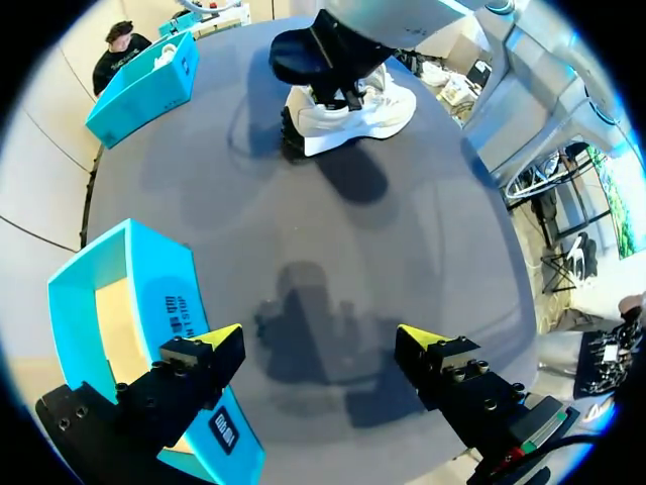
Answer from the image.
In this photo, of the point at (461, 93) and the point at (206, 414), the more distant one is the point at (461, 93).
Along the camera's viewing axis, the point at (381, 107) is twelve inches out.
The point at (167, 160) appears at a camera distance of thirteen inches.
